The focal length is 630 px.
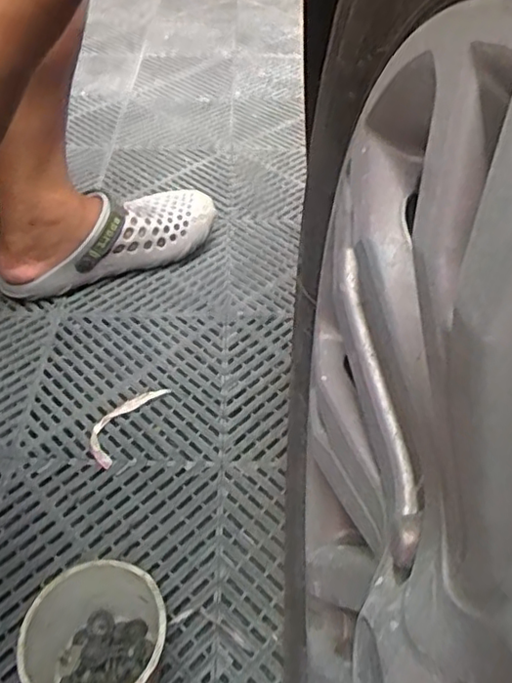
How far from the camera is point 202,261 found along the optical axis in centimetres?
80.4

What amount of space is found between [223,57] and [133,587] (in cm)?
109.1

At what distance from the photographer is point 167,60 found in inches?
48.19

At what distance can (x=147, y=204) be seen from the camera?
783 mm

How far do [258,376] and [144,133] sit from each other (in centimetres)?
55.7

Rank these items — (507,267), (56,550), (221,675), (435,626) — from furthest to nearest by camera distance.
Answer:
1. (56,550)
2. (221,675)
3. (435,626)
4. (507,267)

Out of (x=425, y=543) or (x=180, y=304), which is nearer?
(x=425, y=543)

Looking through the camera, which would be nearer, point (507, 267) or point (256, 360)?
point (507, 267)

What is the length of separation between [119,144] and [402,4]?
901 mm

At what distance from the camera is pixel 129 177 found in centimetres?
94.2

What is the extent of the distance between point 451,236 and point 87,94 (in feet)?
3.710

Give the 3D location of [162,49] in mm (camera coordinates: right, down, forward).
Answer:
(-194, -609, 1265)

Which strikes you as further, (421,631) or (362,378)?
(362,378)

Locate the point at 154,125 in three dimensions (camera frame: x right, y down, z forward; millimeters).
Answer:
(-172, -369, 1048)

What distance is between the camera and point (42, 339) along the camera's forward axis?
709 millimetres

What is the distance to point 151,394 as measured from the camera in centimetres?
65.1

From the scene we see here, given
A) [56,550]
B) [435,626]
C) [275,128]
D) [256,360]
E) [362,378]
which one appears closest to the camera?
[435,626]

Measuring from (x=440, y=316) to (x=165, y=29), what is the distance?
1.404 meters

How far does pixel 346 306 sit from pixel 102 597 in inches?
13.45

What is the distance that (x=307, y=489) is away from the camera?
42.0cm

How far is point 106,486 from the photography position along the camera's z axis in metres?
0.588

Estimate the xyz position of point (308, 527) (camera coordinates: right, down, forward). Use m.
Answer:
(0.033, 0.118, 0.418)

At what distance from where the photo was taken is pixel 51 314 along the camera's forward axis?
28.94 inches
